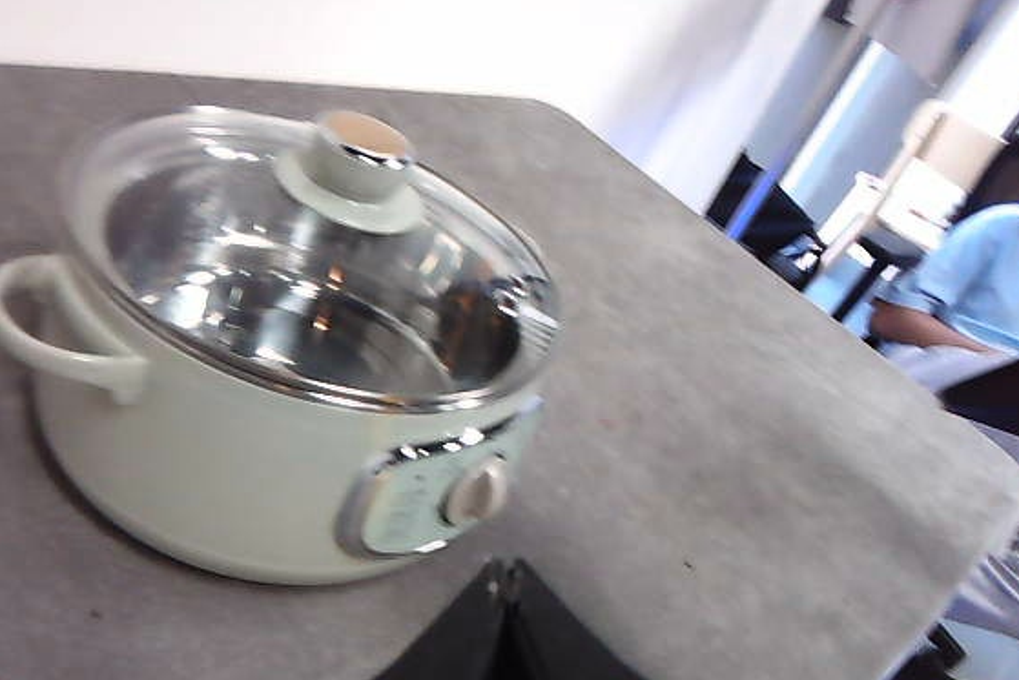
- width of the pot? (in centimeters) Leave out the unit.
= 23.0
- Which has more distance from the camera: the blue shirt or the pot?
= blue shirt
